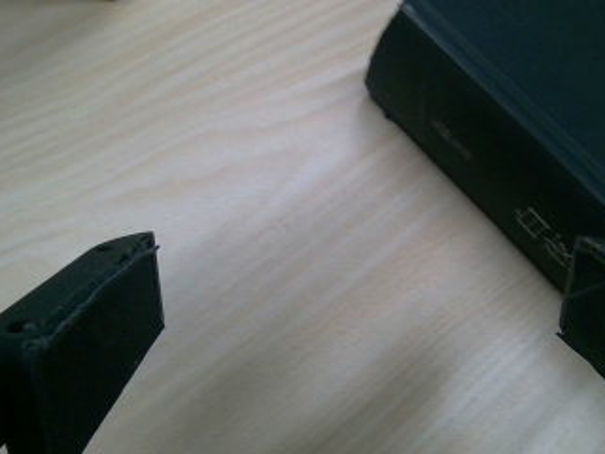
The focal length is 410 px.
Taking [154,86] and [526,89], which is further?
[154,86]

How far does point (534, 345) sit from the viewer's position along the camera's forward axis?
0.417 ft

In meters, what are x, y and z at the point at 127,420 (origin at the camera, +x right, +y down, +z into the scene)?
(-0.048, 0.054, 0.116)

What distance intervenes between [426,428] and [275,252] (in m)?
0.070

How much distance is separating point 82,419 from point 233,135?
11.2 centimetres

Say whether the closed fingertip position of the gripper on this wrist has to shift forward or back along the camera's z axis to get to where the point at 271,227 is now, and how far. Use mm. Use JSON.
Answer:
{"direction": "forward", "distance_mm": 28}

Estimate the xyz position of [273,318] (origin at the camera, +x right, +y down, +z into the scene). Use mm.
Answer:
(-9, 29, 129)

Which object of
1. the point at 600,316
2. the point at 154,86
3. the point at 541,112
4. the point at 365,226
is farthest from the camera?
the point at 154,86

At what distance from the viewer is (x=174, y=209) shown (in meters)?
0.143

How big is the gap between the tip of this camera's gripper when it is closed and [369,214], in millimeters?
35

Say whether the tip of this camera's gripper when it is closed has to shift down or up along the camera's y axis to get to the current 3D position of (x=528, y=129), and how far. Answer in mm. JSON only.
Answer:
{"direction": "up", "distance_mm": 36}

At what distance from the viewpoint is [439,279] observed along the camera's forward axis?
5.34 inches

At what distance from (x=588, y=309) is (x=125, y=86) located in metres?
0.168

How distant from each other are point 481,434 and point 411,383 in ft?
0.079

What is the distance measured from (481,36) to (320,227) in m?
0.082

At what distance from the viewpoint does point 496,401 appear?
0.394 feet

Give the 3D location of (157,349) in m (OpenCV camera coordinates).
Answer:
(-0.043, 0.036, 0.124)

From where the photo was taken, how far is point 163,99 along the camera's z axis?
162mm

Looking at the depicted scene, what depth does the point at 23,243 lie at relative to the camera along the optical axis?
0.136 metres

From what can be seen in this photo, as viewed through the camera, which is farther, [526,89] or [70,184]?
[70,184]

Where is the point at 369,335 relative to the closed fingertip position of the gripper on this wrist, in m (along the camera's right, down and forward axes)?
(0.006, 0.026, 0.014)

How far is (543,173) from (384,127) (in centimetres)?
6.3

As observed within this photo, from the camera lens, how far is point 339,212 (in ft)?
0.474

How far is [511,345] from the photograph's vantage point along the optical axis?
0.417 feet

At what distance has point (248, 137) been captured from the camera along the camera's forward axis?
6.15 inches

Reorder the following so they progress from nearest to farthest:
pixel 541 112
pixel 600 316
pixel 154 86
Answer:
1. pixel 600 316
2. pixel 541 112
3. pixel 154 86

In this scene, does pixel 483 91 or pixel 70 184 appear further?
pixel 70 184
